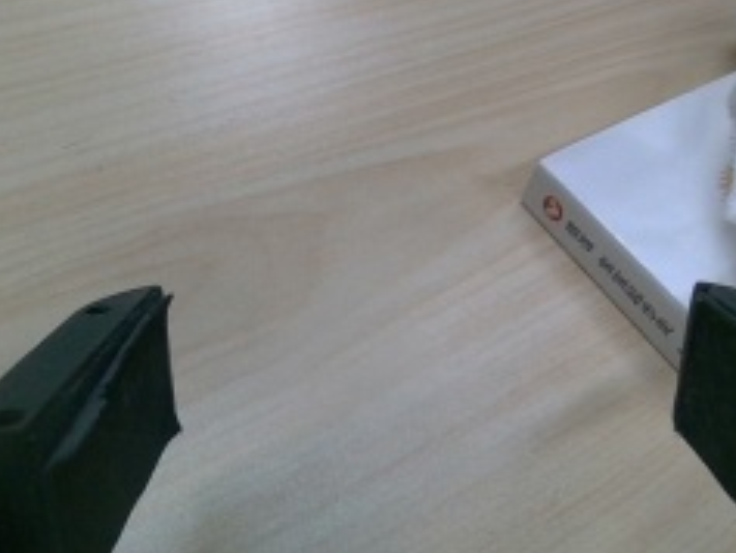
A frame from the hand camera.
Input: Point (x=551, y=73) or the book at (x=647, y=219): which one is nearer the camera?
Output: book at (x=647, y=219)
Input: Roughly how much farther back than point (x=243, y=545) is point (x=352, y=321)? [inches] Number only.
Output: 1.1
Input: the depth at point (x=650, y=281)? [inches] Number only.
Output: 5.9
Input: need distance the book at (x=647, y=219) to point (x=551, y=73)
[inches] Number only.
Output: 2.7
